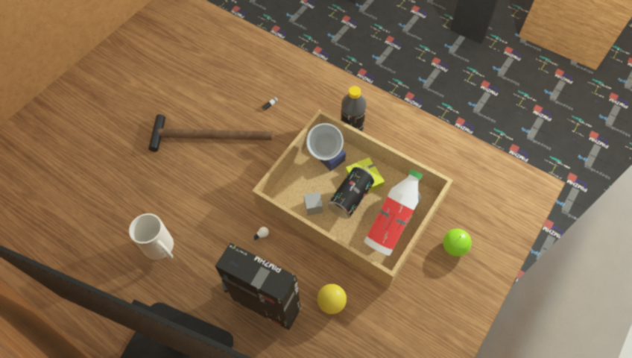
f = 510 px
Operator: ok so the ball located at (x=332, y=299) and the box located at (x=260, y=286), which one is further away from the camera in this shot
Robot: the ball
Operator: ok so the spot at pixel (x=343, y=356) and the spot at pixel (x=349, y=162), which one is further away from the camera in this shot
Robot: the spot at pixel (x=349, y=162)
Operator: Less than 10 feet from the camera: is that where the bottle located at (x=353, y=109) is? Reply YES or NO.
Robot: YES
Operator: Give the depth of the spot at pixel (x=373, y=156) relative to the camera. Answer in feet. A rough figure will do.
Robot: 5 feet
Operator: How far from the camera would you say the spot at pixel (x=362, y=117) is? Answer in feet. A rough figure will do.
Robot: 5 feet
